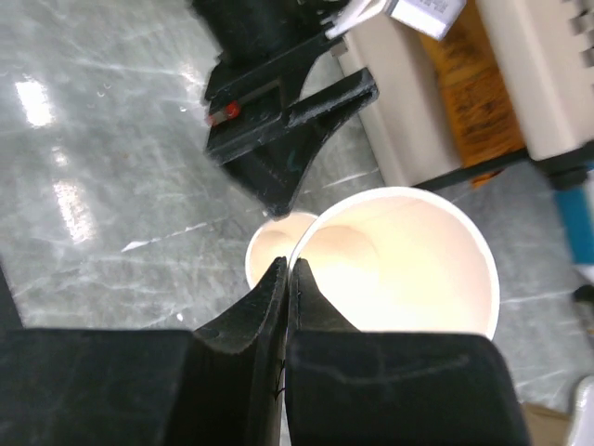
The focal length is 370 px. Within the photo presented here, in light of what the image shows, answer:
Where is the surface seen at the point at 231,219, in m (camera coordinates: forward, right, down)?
(0.403, -0.080, -0.001)

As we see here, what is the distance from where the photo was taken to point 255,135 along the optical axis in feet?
0.649

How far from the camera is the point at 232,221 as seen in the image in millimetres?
403

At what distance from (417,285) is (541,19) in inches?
8.00

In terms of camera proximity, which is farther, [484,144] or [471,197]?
[471,197]

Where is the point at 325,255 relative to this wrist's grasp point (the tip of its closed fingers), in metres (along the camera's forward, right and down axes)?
(0.056, 0.017, 0.001)

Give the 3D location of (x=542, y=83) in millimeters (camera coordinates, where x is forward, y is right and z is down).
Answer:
(241, 159, -92)

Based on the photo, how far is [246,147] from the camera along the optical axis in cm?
20.2

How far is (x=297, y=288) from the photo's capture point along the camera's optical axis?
0.107m

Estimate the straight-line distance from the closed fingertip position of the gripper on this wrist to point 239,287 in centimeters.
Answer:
26.6

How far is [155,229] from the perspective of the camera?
14.95 inches

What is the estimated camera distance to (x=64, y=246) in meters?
0.355

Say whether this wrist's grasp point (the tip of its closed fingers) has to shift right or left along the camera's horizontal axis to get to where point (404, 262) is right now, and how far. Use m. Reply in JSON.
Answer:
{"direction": "right", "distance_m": 0.057}

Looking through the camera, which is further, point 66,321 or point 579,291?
point 579,291

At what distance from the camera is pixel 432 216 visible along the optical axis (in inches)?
6.17

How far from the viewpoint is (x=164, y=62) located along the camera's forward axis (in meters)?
0.390

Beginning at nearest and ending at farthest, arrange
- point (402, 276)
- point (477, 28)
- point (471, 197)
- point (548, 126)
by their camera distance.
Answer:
point (402, 276)
point (548, 126)
point (477, 28)
point (471, 197)

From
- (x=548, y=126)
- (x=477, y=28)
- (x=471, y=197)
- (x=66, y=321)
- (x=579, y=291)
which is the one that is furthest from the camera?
(x=579, y=291)

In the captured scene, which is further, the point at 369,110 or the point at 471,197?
the point at 471,197

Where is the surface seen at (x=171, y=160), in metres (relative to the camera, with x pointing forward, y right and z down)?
(0.387, -0.141, -0.064)

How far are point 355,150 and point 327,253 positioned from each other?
26.9cm

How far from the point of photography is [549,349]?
0.522m

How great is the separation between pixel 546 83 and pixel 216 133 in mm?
218

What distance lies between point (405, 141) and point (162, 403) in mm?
443

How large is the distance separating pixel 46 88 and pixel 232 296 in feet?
0.918

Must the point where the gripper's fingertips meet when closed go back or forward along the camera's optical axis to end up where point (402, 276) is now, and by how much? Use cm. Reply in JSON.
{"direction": "forward", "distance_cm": 4.1}

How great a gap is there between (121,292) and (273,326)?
340 millimetres
